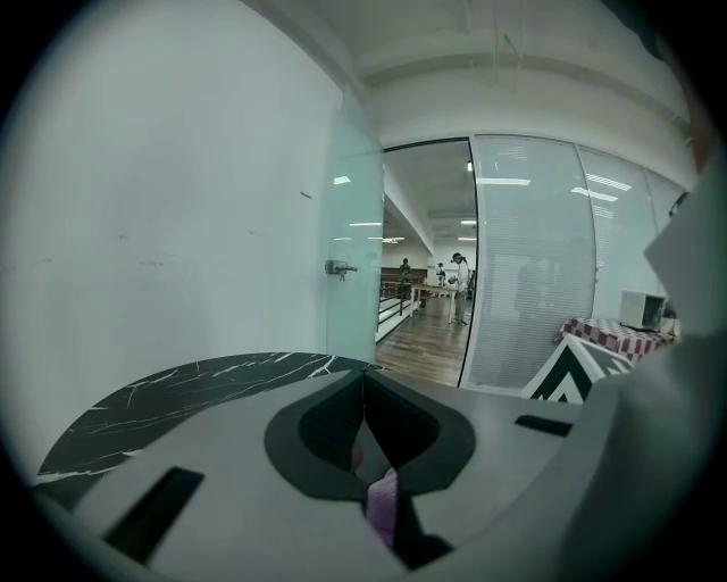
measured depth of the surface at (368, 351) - 1.7 metres
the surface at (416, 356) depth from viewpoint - 2.2 metres
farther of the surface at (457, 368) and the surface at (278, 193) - the surface at (457, 368)
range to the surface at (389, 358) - 2.1 metres
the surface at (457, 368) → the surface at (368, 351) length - 1.2 metres
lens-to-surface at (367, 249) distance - 1.5 metres
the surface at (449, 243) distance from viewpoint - 3.5 metres
